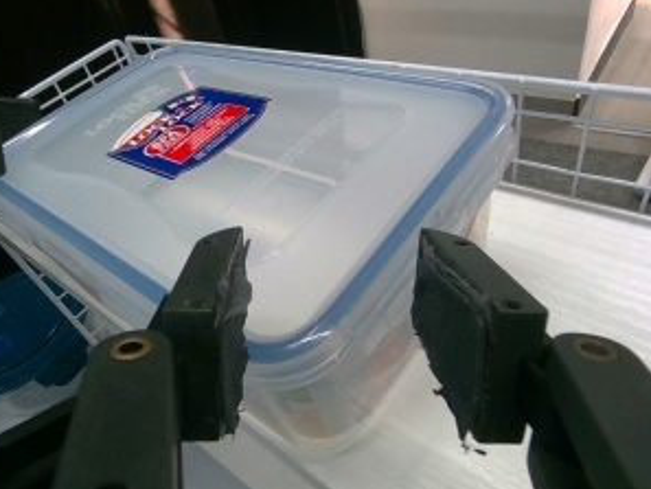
distance the blue round lid at [7, 345] and the spot at pixel [579, 44]
(A) 6.349 m
(B) 3.189 m
(C) 0.804 m
(D) 1.601 m
D
Report the point-to-point distance between the spot at pixel [323, 14] and the spot at pixel [112, 367].
(A) 3.466 m
(B) 1.614 m
(C) 7.440 m
B
Is the blue round lid at [7, 345] or the spot at pixel [323, 14] the nearer one?
(A) the spot at pixel [323, 14]
(B) the blue round lid at [7, 345]
B
Given the spot at pixel [112, 367] and the spot at pixel [400, 196], return the one closer to the camera.
(A) the spot at pixel [112, 367]
(B) the spot at pixel [400, 196]
A
Give me the range from the camera to the spot at pixel [268, 362].
(A) 0.062 m
(B) 0.108 m
B
How far does the spot at pixel [579, 44] lie from the point of view of this shot?
(A) 0.852 m
(B) 1.435 m
B
What's the range from the camera to the spot at pixel [500, 25]?
(A) 2.432 m
(B) 0.566 m
(C) 1.496 m
(D) 0.920 m
C
